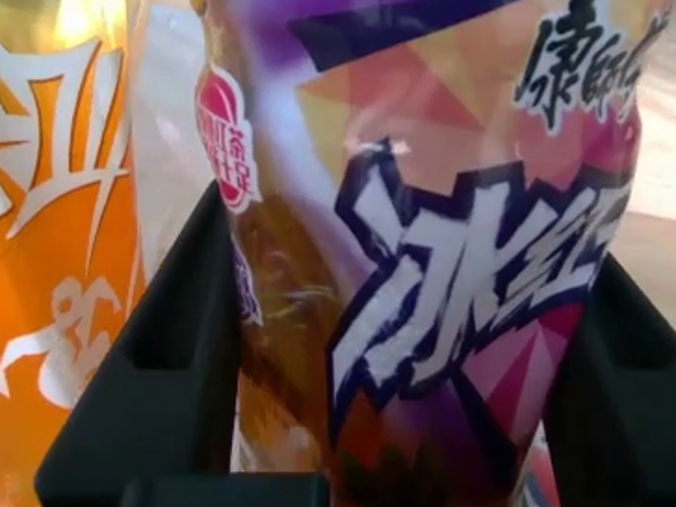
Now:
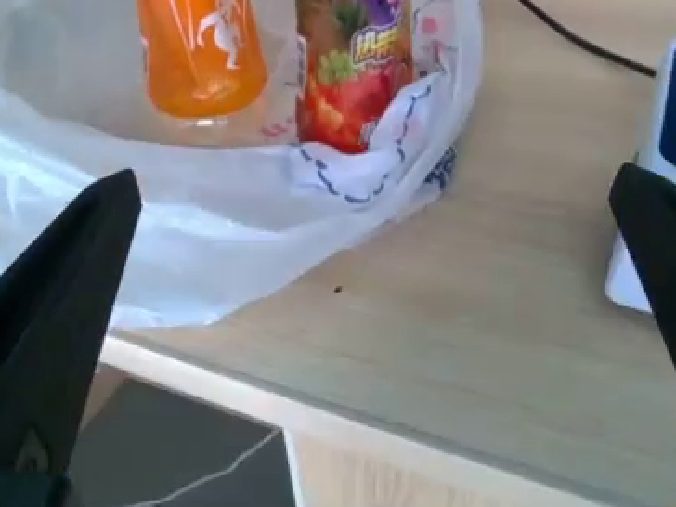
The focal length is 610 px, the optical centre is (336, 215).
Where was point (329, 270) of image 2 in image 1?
out of view
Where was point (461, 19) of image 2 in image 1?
hidden
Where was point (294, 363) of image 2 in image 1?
out of view
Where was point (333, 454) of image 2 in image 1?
out of view
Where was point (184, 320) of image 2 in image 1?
out of view
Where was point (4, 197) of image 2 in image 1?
out of view
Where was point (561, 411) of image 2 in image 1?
out of view
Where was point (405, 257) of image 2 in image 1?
out of view
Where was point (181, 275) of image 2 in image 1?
out of view
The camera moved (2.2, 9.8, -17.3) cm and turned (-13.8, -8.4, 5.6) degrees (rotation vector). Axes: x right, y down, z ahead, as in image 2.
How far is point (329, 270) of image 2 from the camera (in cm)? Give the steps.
In image 1: out of view, so can't triangulate
Depth by eye ≈ 25.8 cm
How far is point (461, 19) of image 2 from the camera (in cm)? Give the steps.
In image 1: hidden, so can't triangulate
Depth by eye ≈ 33.7 cm
